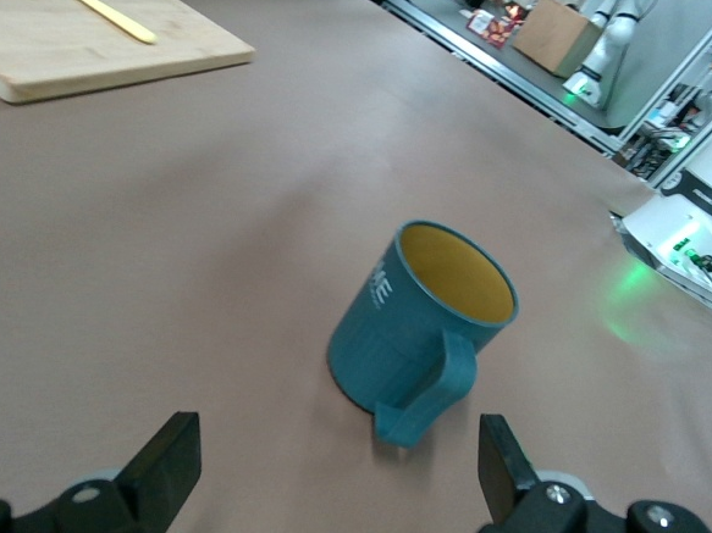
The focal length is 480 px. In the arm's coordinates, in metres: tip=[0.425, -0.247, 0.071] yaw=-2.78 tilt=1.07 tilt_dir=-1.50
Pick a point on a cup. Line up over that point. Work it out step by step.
Cup: pixel (423, 314)
Where the gripper would land: (264, 516)
Offset right in the picture ≈ 0.042 m
Offset up in the picture ≈ 0.073 m
Picture right, in the arm's axes = (cos(yaw), sin(yaw)) = (cos(-2.78), sin(-2.78)) = (-0.935, -0.354)
Picture up, in the arm's axes = (-sin(yaw), cos(yaw)) = (0.354, -0.935)
Move = offset right * picture right + offset up * picture up = 0.042 * (-0.935, -0.354) + 0.073 * (0.354, -0.935) = (-0.013, -0.083) m
Goal = tip + move = (0.425, -0.247) + (-0.013, -0.083) = (0.412, -0.330) m
Length of the move = sqrt((-0.013)^2 + (-0.083)^2) = 0.084 m
Lined up before moving (within 0.02 m)? 0.084 >= 0.02, so no
